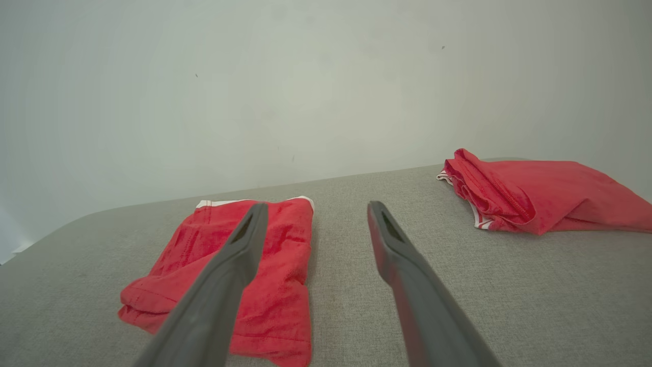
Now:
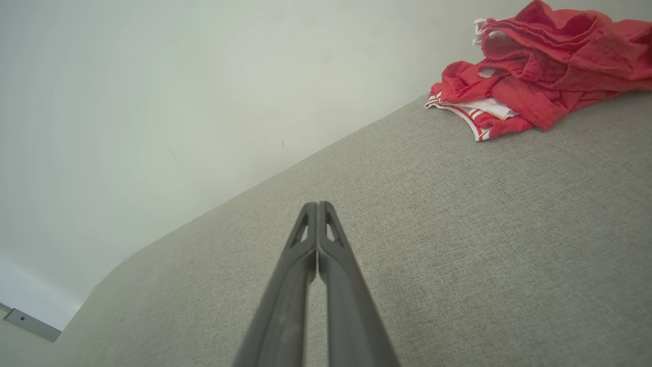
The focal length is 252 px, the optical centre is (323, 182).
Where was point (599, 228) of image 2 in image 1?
[562, 341]
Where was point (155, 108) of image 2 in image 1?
[187, 82]
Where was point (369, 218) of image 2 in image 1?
[363, 262]
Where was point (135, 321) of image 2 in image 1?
[97, 281]
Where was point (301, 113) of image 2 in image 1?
[320, 138]
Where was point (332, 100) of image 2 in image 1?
[353, 137]
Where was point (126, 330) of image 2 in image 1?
[85, 287]
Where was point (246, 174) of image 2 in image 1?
[247, 173]
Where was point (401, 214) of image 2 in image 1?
hidden
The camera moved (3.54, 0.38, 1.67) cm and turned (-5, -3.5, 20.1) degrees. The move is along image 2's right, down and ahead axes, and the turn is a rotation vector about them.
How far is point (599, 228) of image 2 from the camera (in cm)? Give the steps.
Match in image 1: (562, 341)
Lens distortion: too large to triangulate
Depth by eye ≈ 14.8 cm
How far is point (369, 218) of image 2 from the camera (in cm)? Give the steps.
Match in image 1: (363, 262)
Lens distortion: small
Corrected for the turn = (363, 262) rotated by (5, 3.5, -20.1) degrees = (399, 219)
Parallax in x = 399 - 369 = 30 px
Pixels from centre = 399 - 323 = 76 px
Depth = (focal length * move right - pixels from centre * move ahead) / parallax = (252 * 3.54 - 76 * 1.67) / 30 = (892.08 - 126.92) / 30 = 765.16 / 30 = 25.5 cm
